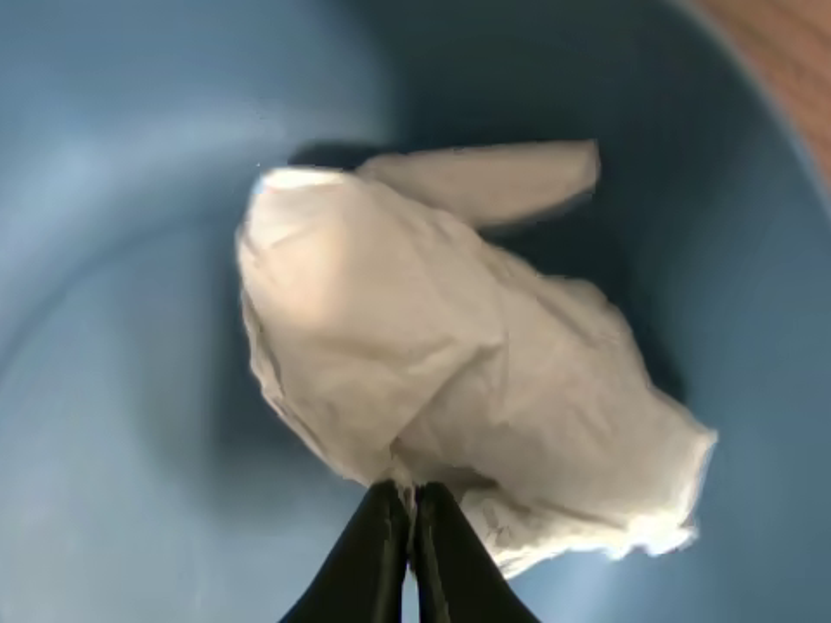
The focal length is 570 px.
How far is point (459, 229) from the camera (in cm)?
9.0
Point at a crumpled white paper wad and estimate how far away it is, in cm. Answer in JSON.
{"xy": [433, 366], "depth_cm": 8.3}
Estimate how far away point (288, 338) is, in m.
0.086
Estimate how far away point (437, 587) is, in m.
0.062
